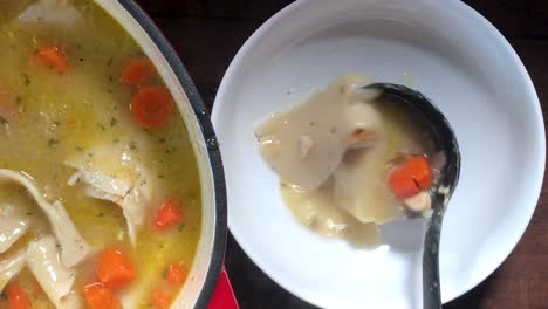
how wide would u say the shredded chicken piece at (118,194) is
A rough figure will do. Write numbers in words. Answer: two centimetres
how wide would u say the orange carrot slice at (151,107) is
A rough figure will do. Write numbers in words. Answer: two centimetres
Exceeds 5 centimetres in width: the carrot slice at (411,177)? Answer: no
